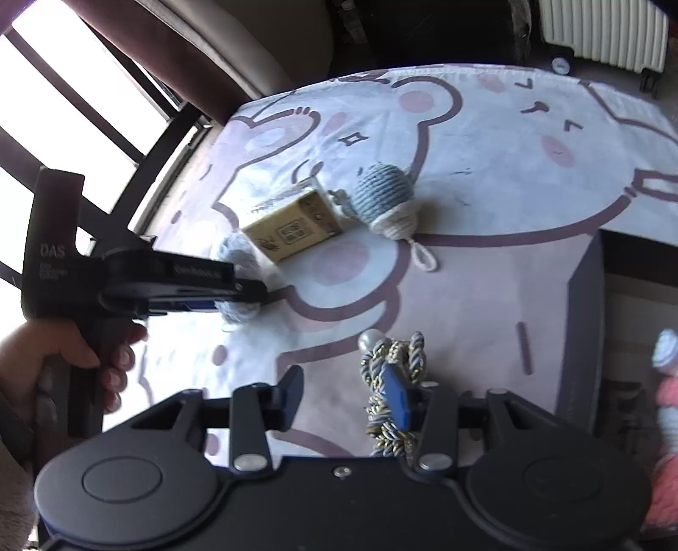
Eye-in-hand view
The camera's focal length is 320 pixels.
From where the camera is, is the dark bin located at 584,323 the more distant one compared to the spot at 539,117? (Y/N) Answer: N
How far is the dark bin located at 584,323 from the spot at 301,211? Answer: 21.6 centimetres
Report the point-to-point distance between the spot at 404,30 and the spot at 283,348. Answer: 70.9 centimetres
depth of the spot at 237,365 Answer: 26.1 centimetres
